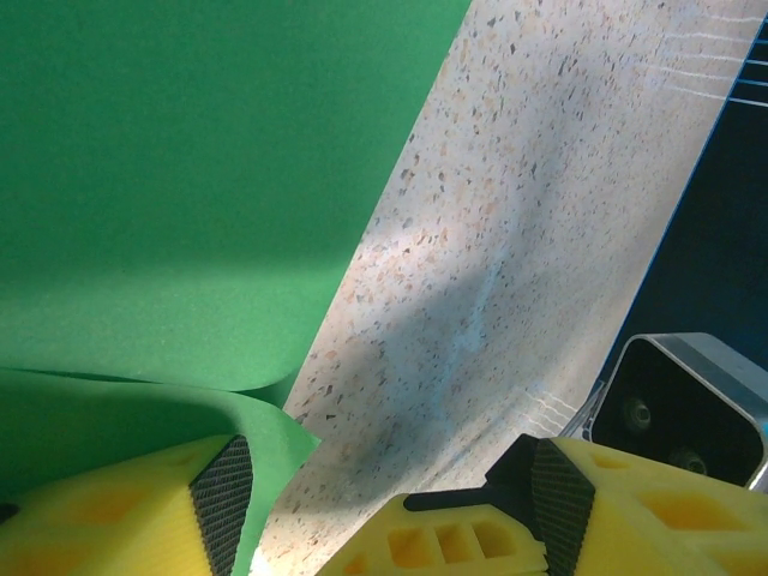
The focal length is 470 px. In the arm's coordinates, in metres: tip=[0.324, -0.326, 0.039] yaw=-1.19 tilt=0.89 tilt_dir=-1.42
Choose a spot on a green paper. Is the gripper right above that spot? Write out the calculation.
Green paper: pixel (198, 150)
Where the gripper would land: (297, 389)
Error right in the image ≈ -0.009 m
Error up in the image ≈ 0.058 m
Image right, in the arm's axes = (cos(yaw), sin(yaw)) = (cos(-1.19), sin(-1.19)) = (0.372, -0.928)
Image up, in the arm's axes = (-sin(yaw), cos(yaw)) = (0.928, 0.372)
Move = error right · image right + error up · image up = -0.009 · (0.372, -0.928) + 0.058 · (0.928, 0.372) = (0.050, 0.030) m
Target = tip + move = (0.324, -0.326) + (0.050, 0.030) = (0.374, -0.296) m
Distance to move = √(0.050² + 0.030²) = 0.058 m
Lined up (within 0.02 m)? 0.058 ≥ 0.02, so no
